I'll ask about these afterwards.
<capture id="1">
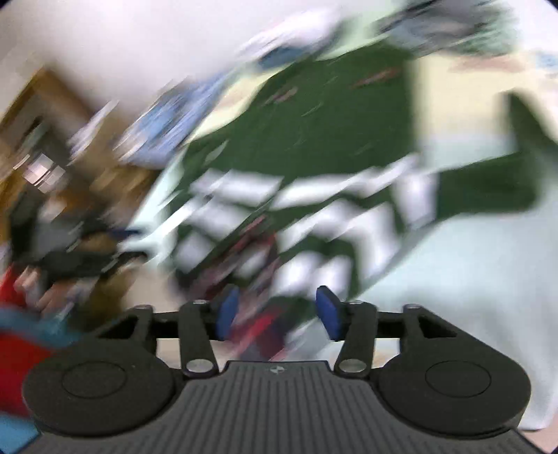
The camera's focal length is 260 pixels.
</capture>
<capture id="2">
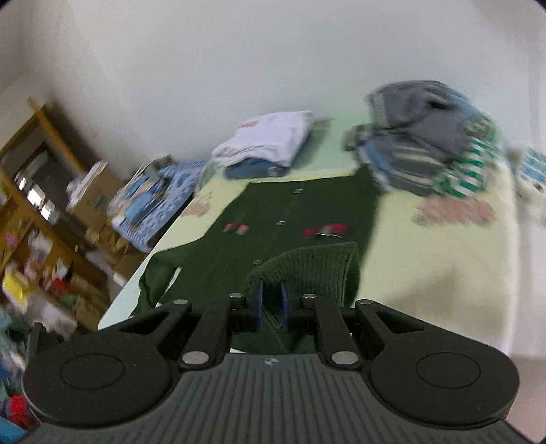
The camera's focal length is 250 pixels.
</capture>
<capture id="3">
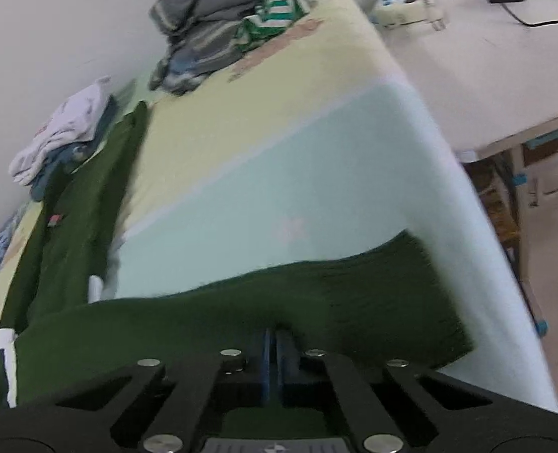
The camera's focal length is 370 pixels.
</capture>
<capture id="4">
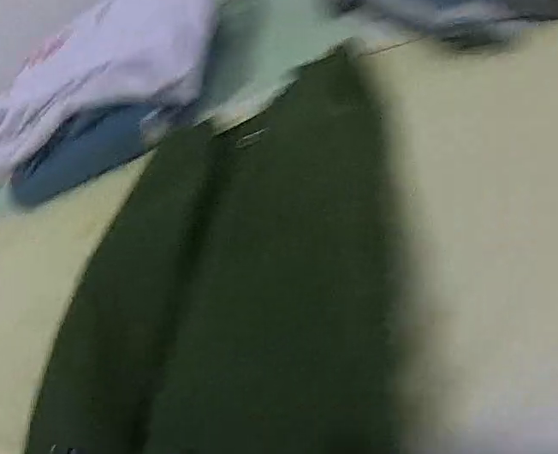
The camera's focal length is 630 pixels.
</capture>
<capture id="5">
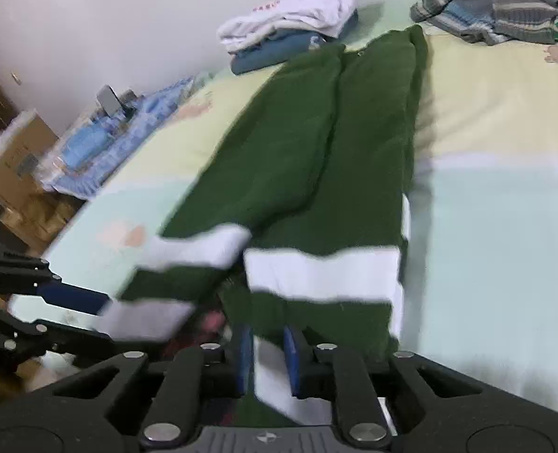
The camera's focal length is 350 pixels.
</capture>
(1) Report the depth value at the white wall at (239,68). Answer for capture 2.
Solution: 0.674 m.
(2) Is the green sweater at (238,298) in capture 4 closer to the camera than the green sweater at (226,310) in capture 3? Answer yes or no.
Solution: No.
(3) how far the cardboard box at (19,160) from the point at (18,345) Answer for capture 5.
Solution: 1.348 m.
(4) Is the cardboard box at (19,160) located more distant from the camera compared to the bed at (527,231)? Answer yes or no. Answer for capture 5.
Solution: Yes.
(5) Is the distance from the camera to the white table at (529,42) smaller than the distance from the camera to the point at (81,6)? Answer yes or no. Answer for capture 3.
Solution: Yes.
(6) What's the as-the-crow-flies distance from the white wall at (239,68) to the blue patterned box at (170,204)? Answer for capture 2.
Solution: 0.509 m.
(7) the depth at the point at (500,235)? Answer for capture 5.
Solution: 0.164 m.
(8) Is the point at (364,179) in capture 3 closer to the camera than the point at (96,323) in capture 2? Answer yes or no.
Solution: Yes.
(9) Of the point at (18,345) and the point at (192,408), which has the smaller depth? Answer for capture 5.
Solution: The point at (192,408).
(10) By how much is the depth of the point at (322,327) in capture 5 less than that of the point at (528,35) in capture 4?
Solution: 0.183 m.
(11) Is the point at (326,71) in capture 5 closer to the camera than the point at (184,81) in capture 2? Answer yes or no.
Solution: Yes.
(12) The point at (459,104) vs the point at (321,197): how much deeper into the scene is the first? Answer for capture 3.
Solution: 0.162 m.
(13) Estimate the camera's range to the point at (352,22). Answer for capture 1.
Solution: 0.534 m.
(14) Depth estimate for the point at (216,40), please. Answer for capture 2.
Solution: 0.615 m.
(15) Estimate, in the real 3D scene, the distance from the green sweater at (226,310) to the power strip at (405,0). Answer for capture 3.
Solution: 0.591 m.
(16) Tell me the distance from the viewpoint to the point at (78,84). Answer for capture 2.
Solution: 1.107 m.
